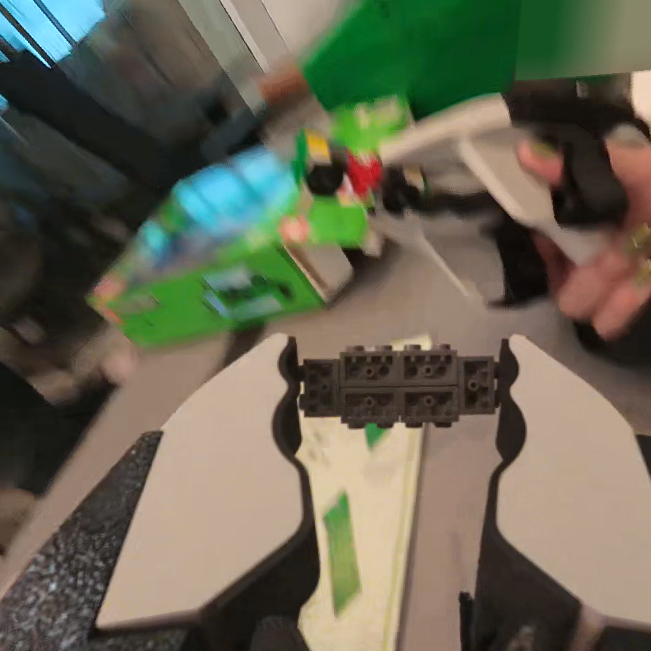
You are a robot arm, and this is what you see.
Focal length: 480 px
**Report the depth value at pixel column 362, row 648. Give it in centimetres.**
20.9 centimetres

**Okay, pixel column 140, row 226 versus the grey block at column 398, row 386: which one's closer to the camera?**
the grey block at column 398, row 386

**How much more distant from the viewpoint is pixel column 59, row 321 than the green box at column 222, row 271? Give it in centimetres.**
263.0 centimetres

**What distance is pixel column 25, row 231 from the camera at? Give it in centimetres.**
338.6 centimetres

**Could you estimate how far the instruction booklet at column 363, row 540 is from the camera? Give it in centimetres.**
24.9 centimetres

